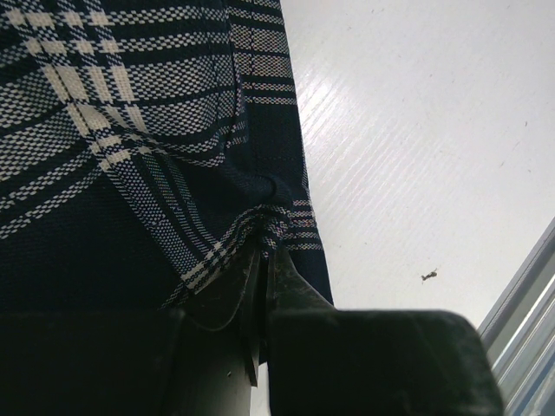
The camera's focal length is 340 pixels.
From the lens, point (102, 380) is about 0.030 m away.
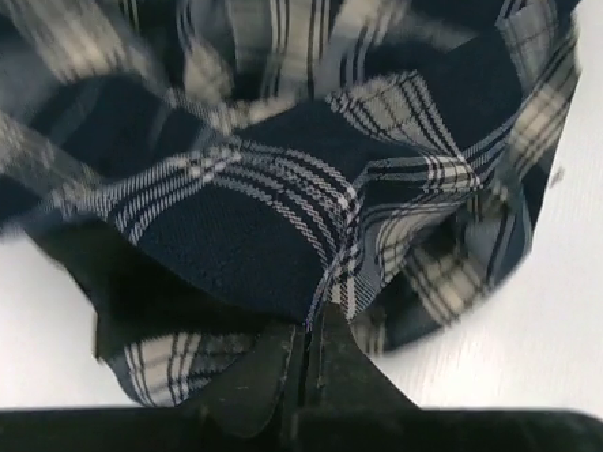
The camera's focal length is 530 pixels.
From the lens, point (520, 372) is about 0.325 m away.
